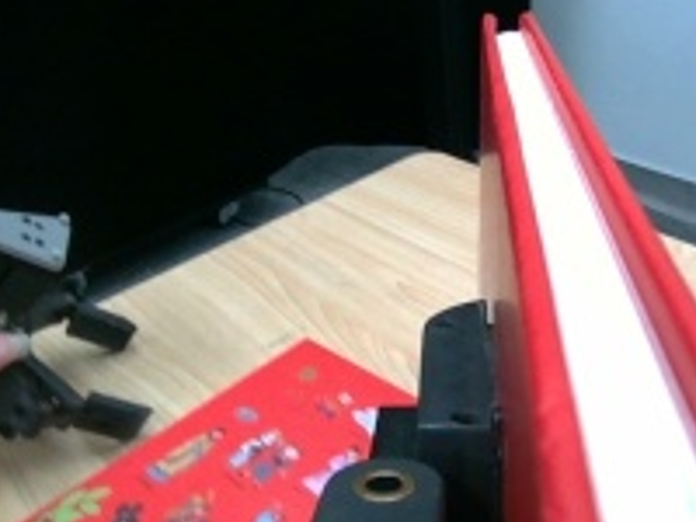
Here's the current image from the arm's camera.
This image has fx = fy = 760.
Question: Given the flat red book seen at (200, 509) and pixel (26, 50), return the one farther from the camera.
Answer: pixel (26, 50)

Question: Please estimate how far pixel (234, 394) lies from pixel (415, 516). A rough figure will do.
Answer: 40 cm

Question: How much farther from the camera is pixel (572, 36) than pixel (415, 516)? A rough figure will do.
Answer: 172 cm

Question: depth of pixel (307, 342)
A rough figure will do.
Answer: 49 cm

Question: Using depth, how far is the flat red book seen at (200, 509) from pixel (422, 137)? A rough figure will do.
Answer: 155 cm

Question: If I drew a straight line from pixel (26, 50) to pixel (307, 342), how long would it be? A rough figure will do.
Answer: 112 cm

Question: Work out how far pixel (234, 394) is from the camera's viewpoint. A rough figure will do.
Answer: 46 cm

